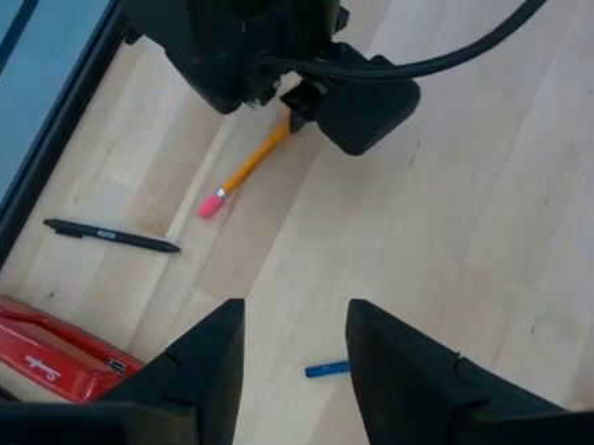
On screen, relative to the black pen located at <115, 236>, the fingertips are lower.
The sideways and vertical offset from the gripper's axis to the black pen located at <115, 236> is 144 mm left and 73 mm down.
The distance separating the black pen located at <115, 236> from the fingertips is 327 mm.
